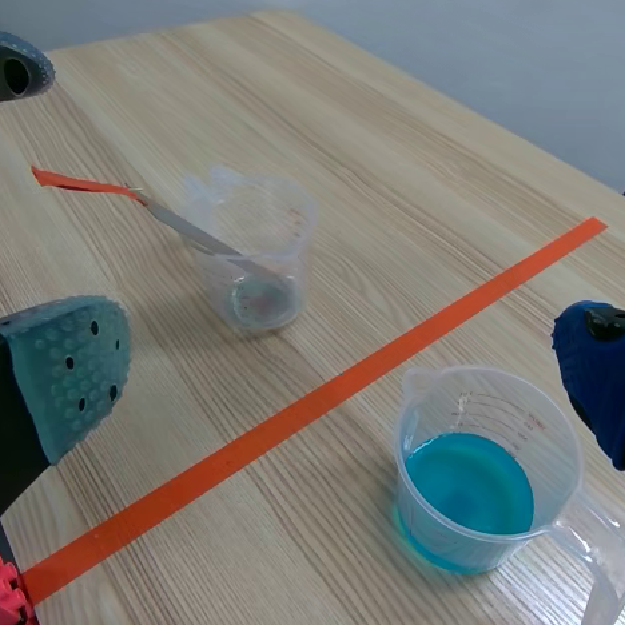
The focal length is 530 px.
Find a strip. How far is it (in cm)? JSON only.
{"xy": [108, 537], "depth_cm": 28.9}
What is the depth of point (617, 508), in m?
0.33
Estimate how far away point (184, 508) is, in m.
0.30
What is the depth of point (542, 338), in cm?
41.4
